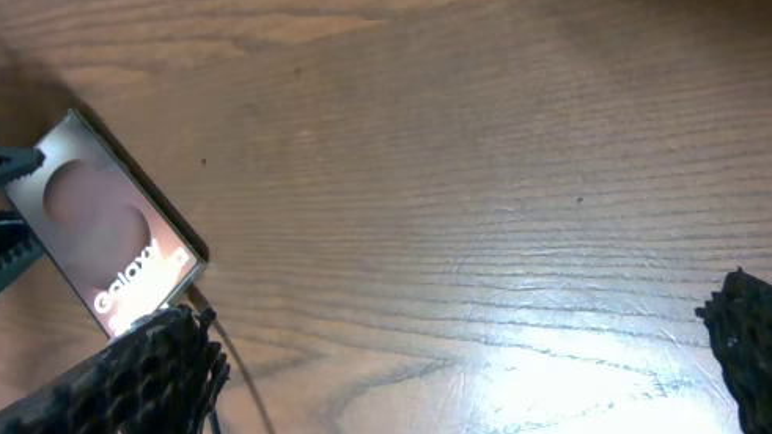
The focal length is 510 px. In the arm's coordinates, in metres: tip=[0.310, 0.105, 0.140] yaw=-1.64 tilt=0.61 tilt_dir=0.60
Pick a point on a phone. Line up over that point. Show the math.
Phone: at (128, 261)
Where the gripper would land: (571, 240)
Offset right in the image ~ -0.288 m
Offset up in the image ~ -0.031 m
Image right, in the arm's axes = (cos(yaw), sin(yaw)) = (cos(-1.64), sin(-1.64)) = (-0.069, -0.998)
Image up, in the arm's axes = (-sin(yaw), cos(yaw)) = (0.998, -0.069)
Move = offset right * image right + offset up * image up = -0.288 * (-0.069, -0.998) + (-0.031) * (0.998, -0.069) = (-0.011, 0.290) m
Target = tip + move = (0.310, 0.105) + (-0.011, 0.290) = (0.299, 0.395) m
Length of the move = sqrt((-0.011)**2 + 0.290**2) = 0.290 m
Lined up to begin with (within 0.02 m)? 0.290 >= 0.02, so no
